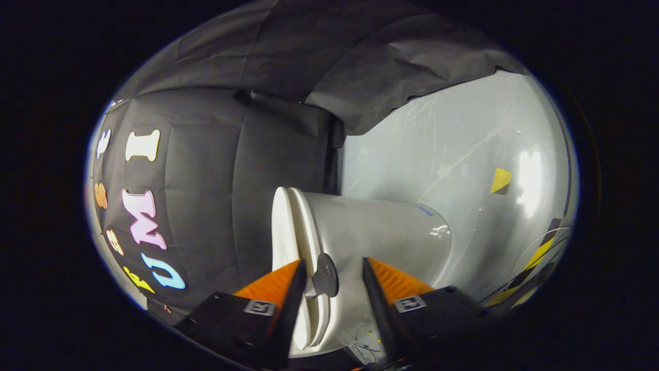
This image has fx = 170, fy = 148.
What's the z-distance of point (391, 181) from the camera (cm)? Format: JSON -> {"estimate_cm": 46.4}
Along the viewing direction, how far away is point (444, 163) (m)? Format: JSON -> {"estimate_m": 0.297}
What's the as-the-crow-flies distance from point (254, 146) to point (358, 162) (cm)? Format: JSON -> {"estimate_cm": 43.2}
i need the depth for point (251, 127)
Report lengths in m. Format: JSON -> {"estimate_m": 0.588}
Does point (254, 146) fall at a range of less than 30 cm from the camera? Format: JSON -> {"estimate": false}
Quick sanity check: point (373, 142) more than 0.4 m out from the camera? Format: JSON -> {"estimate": true}
